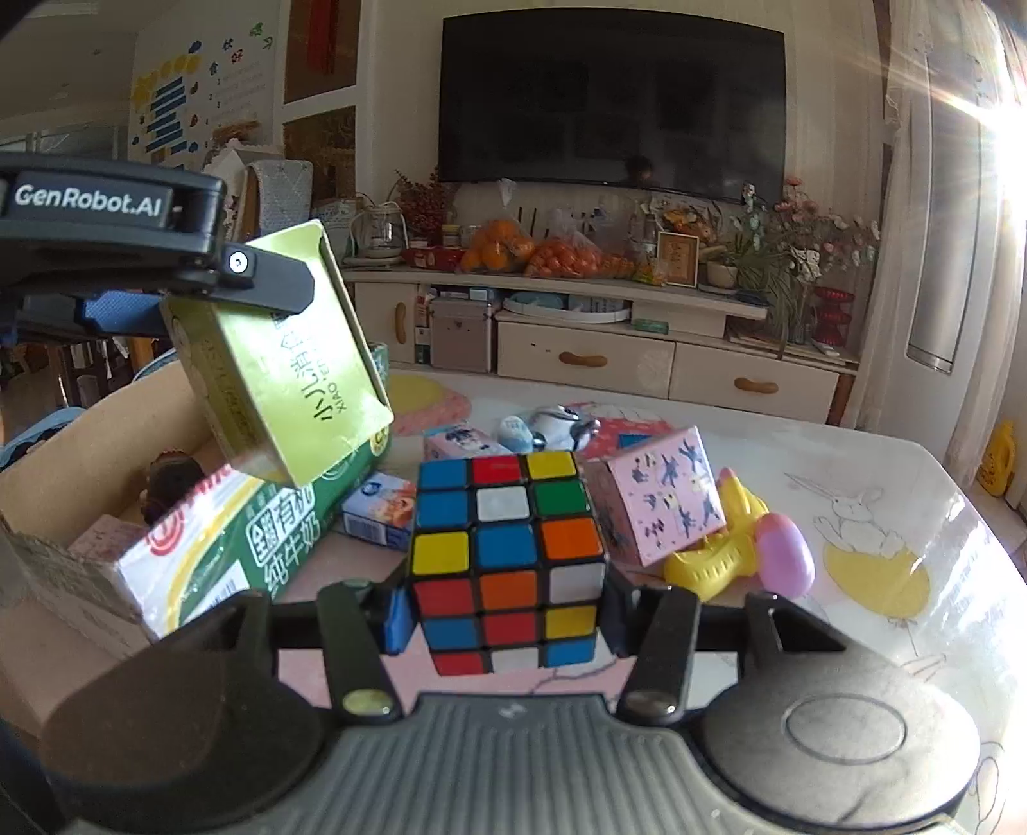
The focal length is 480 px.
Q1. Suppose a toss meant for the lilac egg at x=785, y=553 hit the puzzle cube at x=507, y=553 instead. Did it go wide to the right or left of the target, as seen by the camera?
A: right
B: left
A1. B

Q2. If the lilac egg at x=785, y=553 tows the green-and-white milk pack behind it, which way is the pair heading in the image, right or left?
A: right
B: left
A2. A

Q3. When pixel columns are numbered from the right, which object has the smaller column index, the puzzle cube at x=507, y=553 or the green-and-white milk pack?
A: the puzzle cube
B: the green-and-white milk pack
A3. A

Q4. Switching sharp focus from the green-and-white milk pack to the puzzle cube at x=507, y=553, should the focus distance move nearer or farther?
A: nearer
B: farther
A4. A

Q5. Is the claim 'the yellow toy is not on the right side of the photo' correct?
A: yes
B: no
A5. B

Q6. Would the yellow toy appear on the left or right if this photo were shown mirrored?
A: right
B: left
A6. B

